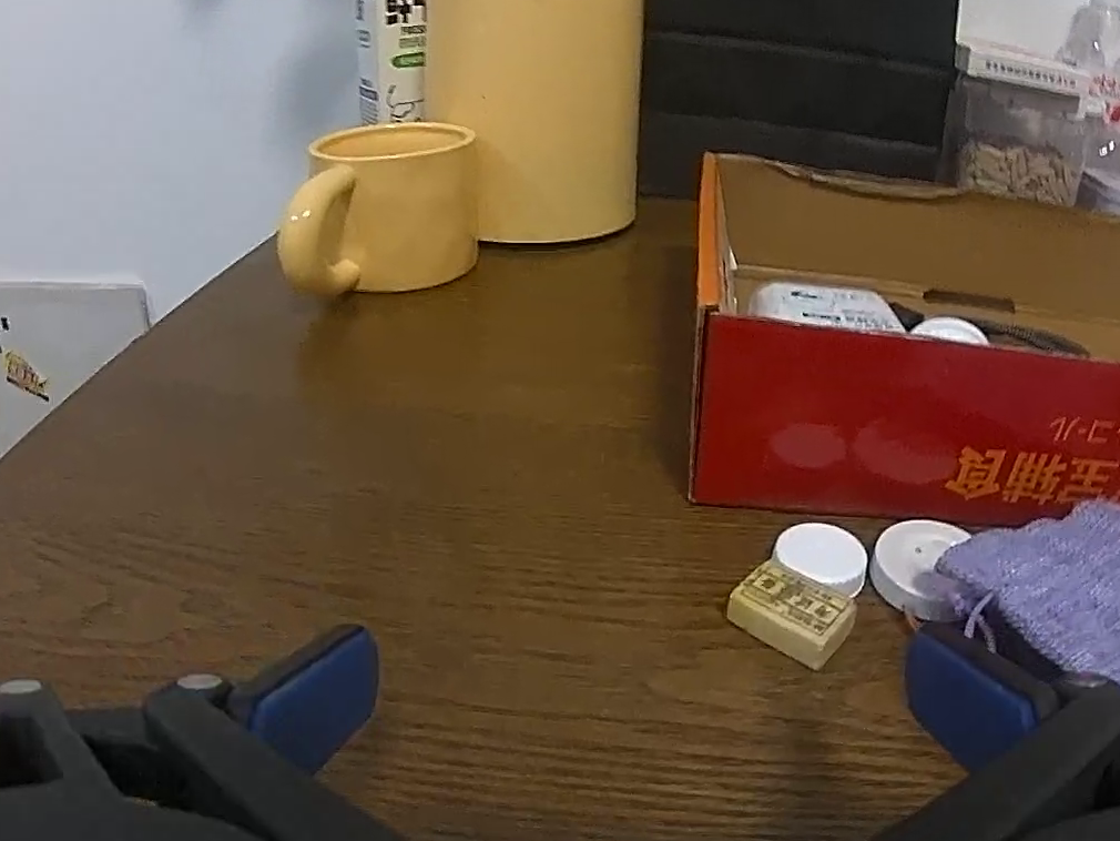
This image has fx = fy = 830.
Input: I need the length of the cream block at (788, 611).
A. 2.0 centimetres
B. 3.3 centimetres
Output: B
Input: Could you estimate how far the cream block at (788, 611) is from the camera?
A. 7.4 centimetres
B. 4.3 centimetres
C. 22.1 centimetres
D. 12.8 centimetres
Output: C
